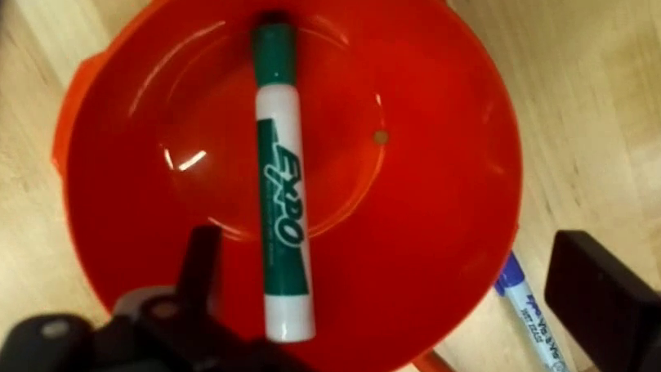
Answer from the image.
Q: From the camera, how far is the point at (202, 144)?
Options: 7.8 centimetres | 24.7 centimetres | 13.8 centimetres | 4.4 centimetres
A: 24.7 centimetres
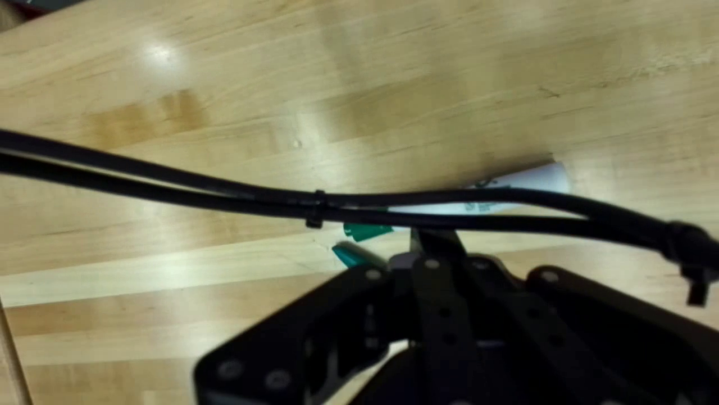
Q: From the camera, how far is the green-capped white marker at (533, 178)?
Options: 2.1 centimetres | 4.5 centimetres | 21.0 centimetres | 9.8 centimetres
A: 21.0 centimetres
